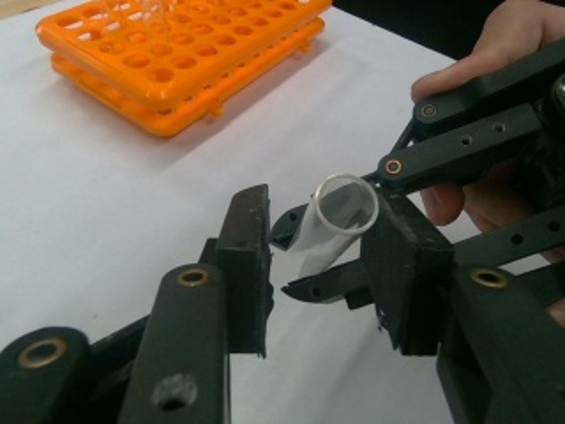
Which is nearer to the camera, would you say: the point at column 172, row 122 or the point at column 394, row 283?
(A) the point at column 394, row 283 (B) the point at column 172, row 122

A

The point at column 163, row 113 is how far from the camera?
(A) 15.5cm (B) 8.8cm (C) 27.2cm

C

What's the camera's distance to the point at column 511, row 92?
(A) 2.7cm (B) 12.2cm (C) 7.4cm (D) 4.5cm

B

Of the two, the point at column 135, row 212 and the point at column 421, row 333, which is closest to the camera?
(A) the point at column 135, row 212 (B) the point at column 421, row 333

B

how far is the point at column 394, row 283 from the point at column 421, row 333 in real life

1.1cm

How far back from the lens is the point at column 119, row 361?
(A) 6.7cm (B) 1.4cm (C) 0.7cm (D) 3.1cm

A

